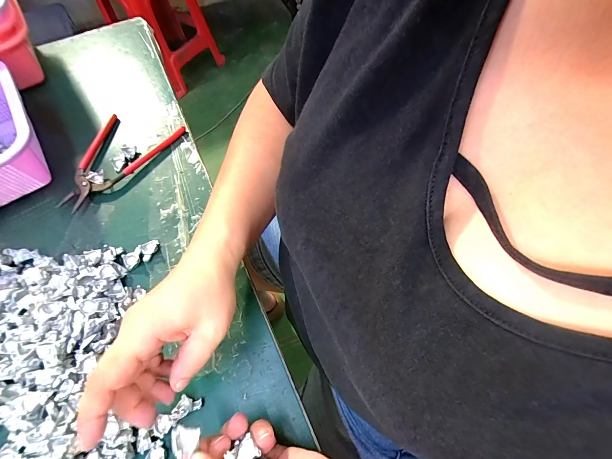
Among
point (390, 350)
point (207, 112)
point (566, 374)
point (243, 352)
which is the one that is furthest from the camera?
point (207, 112)

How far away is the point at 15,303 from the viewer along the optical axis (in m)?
0.287

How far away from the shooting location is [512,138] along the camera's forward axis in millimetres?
132

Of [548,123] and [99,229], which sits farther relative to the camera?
[99,229]

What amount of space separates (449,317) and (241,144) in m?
0.235

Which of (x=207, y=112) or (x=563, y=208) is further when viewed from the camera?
(x=207, y=112)

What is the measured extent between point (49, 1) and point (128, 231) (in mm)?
1710

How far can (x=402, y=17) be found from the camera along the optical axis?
0.483 ft

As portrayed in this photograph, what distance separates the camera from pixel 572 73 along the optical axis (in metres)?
0.116

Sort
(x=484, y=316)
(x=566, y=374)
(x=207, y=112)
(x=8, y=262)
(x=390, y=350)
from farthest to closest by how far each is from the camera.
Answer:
1. (x=207, y=112)
2. (x=8, y=262)
3. (x=390, y=350)
4. (x=484, y=316)
5. (x=566, y=374)

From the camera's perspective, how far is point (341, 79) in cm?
18.1

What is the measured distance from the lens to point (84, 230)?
1.107 ft

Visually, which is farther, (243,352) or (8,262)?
(8,262)

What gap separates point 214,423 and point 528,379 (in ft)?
0.773

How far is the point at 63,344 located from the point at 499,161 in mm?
347

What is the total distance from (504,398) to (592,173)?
9.5 centimetres

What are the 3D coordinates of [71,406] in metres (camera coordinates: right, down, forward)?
(-0.187, 0.142, 0.240)

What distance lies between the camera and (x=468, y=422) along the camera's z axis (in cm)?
13.2

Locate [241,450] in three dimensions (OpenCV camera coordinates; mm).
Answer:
(-42, 144, 196)

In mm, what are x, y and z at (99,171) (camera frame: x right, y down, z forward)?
(-251, -70, 364)

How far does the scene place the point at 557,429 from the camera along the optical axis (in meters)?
0.113

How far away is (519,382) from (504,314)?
0.085ft

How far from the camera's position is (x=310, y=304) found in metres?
0.240
